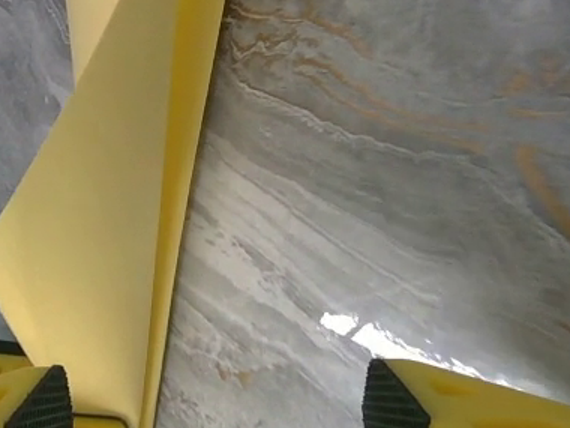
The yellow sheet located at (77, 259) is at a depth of 13.0 cm.
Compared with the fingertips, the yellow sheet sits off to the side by 3.1 cm left.
